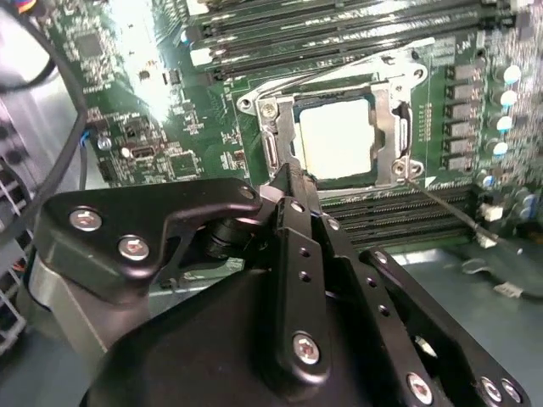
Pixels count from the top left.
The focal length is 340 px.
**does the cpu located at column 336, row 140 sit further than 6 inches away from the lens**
Yes.

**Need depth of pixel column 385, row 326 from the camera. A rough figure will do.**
Pixel column 385, row 326 sits 3 inches from the camera.

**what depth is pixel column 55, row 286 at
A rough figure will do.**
Relative to the camera, pixel column 55, row 286 sits at a depth of 3 inches.

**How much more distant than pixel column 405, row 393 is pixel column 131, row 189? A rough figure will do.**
Pixel column 131, row 189 sits deeper in the scene than pixel column 405, row 393, by 1 inch.

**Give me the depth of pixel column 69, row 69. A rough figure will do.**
The distance between the lens and pixel column 69, row 69 is 7 inches.

